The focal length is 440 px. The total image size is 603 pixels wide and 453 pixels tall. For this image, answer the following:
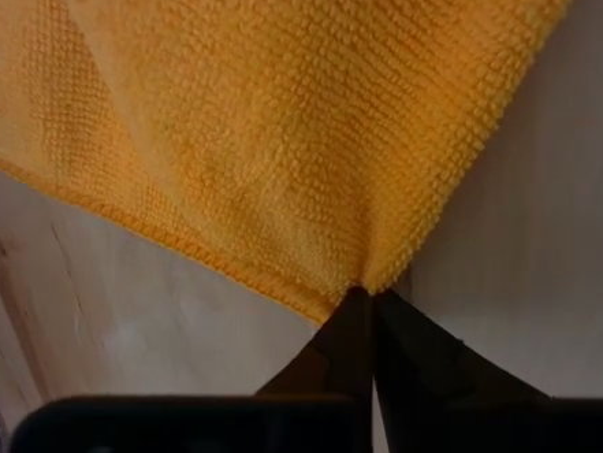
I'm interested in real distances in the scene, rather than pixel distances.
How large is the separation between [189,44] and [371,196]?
4.6 cm

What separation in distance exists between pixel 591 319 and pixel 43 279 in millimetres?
144

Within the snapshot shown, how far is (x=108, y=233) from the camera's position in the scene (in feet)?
0.39

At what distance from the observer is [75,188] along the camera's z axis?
11.4 centimetres

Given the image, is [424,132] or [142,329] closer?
[424,132]

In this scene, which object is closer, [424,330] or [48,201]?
[424,330]

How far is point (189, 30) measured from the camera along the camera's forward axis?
87mm

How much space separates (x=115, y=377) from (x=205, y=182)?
0.258ft

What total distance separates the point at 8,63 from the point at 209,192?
0.06 m

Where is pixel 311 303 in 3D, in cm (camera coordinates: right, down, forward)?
(0.2, 1.8, 10.4)

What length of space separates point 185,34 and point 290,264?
52 mm

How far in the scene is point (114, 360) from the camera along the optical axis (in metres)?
0.14

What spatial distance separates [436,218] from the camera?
0.09m

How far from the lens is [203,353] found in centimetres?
12.4

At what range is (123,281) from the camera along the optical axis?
0.406ft

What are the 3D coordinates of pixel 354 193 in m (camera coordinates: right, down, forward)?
(0.011, -0.007, 0.092)

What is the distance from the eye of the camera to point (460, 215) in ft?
0.29

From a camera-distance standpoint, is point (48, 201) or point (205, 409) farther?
point (48, 201)

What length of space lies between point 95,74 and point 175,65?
24 mm

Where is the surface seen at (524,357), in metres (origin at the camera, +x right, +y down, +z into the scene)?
(0.050, 0.029, 0.094)

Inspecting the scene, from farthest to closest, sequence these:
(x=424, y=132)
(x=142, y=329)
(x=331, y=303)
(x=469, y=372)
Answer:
(x=142, y=329), (x=331, y=303), (x=424, y=132), (x=469, y=372)

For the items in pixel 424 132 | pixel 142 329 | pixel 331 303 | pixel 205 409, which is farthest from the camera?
pixel 142 329

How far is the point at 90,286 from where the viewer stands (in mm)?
129
